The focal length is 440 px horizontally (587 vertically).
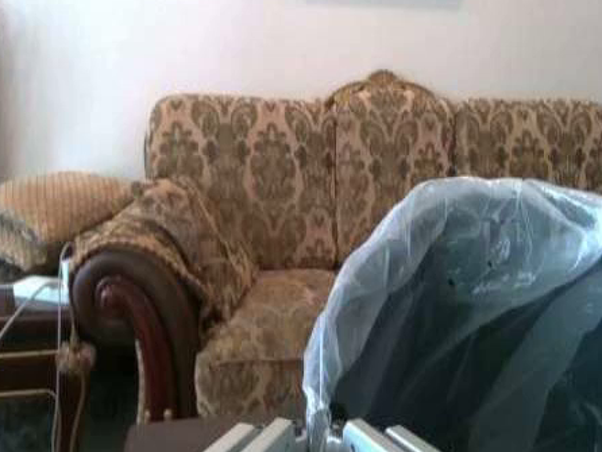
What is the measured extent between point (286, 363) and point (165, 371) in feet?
1.130

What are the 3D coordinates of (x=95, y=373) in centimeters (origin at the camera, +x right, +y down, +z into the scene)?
(-60.0, 32.0, 123.4)

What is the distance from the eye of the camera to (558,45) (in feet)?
7.652

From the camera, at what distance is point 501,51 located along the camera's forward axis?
7.514 feet

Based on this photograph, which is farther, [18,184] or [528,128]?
[528,128]

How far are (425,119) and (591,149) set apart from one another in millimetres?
790

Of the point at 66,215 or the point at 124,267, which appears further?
the point at 66,215

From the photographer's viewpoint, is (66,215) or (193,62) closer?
(66,215)

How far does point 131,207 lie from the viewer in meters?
1.391

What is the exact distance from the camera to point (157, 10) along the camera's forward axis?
1.986 metres

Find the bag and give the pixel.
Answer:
(486, 331)

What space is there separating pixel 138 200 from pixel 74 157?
0.864 meters

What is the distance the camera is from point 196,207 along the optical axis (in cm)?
139.3

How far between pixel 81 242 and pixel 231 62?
41.05 inches

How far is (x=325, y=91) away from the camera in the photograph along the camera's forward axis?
2.166m

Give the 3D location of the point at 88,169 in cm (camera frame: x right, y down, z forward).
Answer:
(-98.8, -19.6, 201.3)

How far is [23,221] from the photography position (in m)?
1.461

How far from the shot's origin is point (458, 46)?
225.1 centimetres
